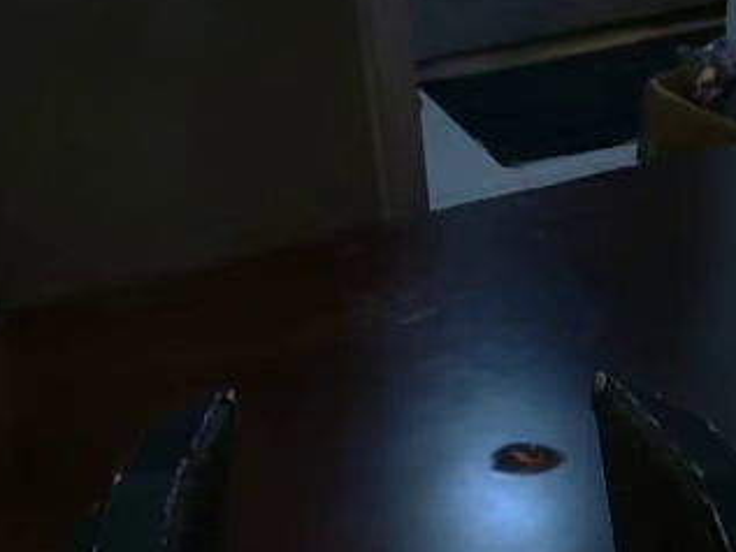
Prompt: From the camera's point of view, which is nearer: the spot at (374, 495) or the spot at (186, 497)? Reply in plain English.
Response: Going with the spot at (186, 497).

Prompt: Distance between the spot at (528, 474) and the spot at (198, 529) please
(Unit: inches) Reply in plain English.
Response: Close to 12.8 in.

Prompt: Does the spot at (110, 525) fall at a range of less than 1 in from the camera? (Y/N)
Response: N.

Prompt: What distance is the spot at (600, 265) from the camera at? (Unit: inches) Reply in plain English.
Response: Close to 21.3 in.

